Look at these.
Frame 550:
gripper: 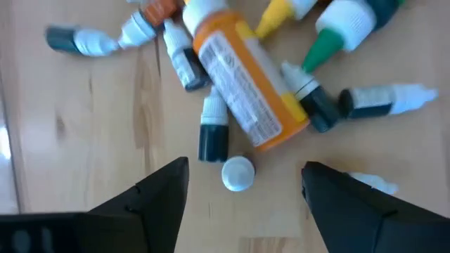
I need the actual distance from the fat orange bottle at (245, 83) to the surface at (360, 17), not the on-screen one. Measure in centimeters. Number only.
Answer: 6.6
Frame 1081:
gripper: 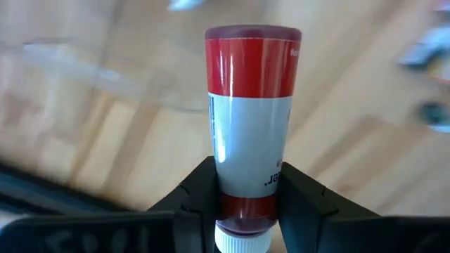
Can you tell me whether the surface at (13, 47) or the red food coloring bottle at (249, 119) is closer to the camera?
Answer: red food coloring bottle at (249, 119)
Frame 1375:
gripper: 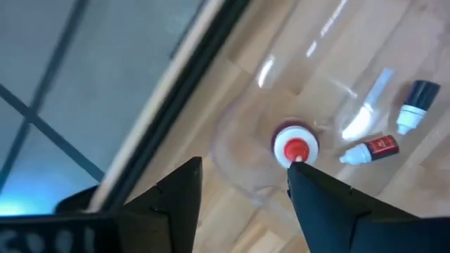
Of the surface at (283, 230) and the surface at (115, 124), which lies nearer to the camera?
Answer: surface at (283, 230)
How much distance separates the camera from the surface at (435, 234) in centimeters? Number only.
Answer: 4.2
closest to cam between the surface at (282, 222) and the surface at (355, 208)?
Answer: surface at (355, 208)
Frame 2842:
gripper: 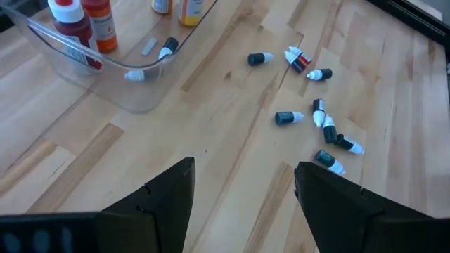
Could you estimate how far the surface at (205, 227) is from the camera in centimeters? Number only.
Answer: 26.3
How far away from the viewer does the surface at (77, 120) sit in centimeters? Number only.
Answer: 27.2
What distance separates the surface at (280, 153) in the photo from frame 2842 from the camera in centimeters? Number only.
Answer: 33.4
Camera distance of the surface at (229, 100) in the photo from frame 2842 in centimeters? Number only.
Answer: 34.6
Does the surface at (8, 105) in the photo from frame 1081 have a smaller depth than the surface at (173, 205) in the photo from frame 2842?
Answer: No.
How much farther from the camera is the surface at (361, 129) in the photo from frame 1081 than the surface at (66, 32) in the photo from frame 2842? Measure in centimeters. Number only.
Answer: 5.8
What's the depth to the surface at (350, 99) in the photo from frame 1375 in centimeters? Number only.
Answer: 23.5
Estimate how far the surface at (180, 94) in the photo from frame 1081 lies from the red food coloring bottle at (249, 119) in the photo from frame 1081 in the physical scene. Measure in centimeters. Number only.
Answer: 19.7
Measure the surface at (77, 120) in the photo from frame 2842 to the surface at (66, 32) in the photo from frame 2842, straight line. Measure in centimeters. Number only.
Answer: 9.9
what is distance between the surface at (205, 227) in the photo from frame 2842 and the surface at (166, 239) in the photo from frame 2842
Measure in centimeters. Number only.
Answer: 21.4
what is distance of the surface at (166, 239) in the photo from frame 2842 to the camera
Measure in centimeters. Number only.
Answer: 6.6
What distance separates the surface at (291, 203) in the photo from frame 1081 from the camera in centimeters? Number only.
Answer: 8.4
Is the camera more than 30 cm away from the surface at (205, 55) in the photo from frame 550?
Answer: No.
